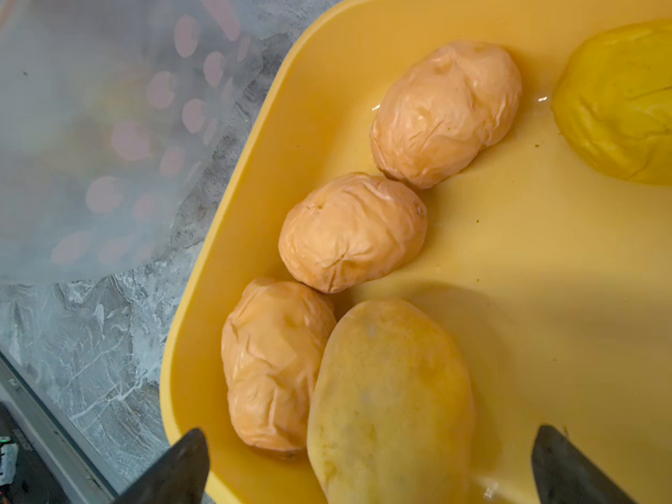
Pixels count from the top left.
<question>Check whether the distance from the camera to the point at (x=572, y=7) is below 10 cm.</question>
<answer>nope</answer>
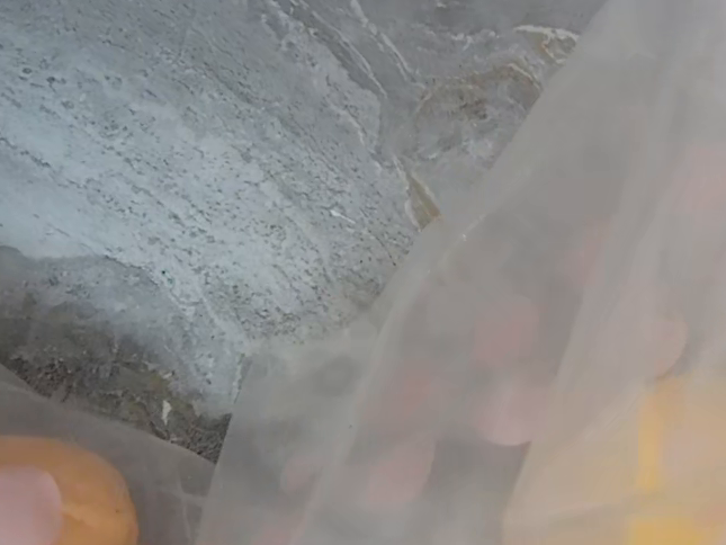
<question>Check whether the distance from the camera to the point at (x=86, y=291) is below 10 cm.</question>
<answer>nope</answer>
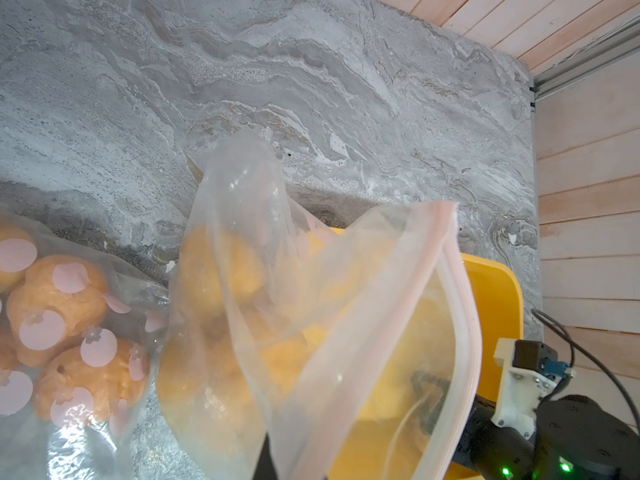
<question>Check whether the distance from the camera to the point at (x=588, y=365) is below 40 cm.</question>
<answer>nope</answer>
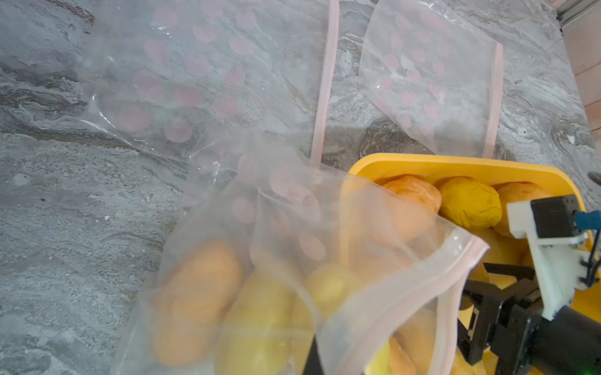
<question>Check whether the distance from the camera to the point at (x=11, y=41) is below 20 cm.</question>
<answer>nope</answer>
